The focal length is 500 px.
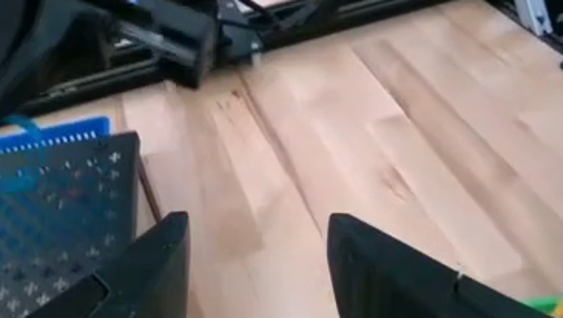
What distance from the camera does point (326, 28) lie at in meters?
0.632

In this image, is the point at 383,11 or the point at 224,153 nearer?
the point at 224,153

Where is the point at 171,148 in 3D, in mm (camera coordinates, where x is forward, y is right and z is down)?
(510, -115, -10)

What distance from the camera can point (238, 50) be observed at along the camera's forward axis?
0.586 m

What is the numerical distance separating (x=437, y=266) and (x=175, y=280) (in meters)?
0.043

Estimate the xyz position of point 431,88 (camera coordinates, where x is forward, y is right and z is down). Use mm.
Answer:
(552, 156, -75)

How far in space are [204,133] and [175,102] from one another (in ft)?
0.220

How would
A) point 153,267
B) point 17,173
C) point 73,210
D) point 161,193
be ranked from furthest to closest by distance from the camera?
point 161,193 → point 17,173 → point 73,210 → point 153,267

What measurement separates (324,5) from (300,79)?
107 mm

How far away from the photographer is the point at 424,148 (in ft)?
1.614

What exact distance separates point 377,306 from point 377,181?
38.7 cm

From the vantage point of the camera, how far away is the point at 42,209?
282 millimetres

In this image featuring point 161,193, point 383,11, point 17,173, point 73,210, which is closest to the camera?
point 73,210

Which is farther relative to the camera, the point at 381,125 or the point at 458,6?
the point at 458,6

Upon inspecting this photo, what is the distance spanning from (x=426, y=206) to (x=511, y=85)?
19.3 cm

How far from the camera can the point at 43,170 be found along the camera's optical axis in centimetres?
30.5

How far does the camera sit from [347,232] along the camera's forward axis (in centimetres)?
9.6

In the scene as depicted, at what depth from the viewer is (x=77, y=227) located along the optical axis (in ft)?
0.891

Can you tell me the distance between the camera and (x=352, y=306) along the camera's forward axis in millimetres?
95

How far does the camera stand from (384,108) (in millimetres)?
534

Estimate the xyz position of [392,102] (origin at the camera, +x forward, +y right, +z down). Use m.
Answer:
(0.539, 0.113, -0.059)

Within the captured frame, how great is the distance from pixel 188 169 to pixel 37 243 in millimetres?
231

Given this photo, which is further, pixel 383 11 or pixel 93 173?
pixel 383 11
